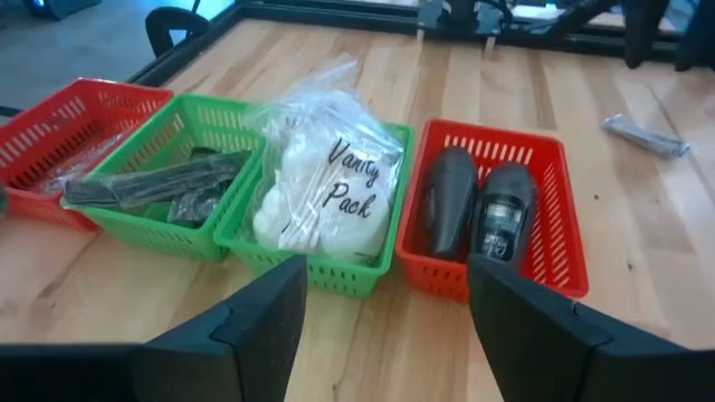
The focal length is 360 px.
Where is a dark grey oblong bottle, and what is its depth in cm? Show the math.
Location: (453, 180)
Endpoints: (424, 197), (472, 208)
Span in pixels = √((472 - 424)² + (208 - 197)²) = 49 px
Physical span ≈ 3.7 cm
Depth = focal length · physical span / span in pixels = 360 · 3.7 / 49 = 27.2 cm
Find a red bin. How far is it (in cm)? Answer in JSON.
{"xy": [554, 262], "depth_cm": 24.2}
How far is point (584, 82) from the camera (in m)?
0.482
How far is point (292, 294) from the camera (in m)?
0.085
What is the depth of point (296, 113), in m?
0.266
